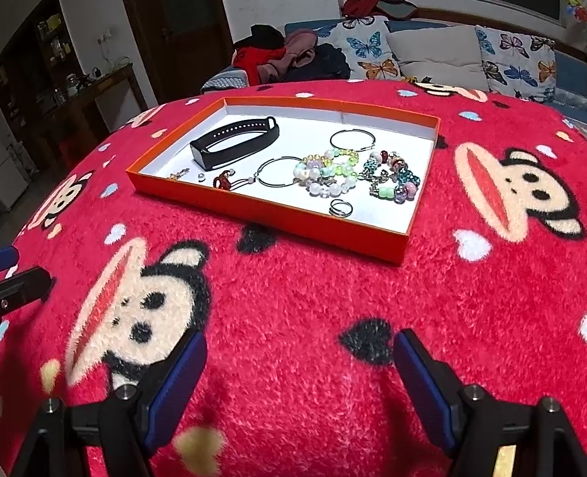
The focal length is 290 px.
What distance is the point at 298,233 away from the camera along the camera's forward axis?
8.38 inches

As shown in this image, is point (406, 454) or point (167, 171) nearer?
point (406, 454)

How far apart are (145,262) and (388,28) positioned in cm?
182.8

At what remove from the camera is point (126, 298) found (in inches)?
7.92

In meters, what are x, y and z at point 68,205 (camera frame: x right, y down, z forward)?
(-0.356, -0.059, 0.355)

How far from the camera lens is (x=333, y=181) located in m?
0.252

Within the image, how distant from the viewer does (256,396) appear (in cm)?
13.7

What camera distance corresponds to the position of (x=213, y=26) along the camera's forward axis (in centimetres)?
182.1

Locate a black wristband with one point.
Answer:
(233,142)

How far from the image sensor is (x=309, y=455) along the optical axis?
0.111 meters

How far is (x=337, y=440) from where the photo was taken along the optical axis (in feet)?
0.376

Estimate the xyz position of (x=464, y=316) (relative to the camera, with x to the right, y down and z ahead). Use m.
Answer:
(0.103, 0.046, 0.149)

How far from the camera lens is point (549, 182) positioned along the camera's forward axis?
0.210 m

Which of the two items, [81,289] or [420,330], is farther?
[81,289]

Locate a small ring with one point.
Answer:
[340, 207]

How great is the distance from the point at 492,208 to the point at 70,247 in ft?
1.445

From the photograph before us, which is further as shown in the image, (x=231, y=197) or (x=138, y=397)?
(x=231, y=197)

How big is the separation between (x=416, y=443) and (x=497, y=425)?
0.247ft

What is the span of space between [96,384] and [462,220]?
0.302 m

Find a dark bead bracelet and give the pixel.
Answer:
(392, 175)

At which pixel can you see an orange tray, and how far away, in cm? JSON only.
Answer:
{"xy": [257, 216], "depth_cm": 22.4}
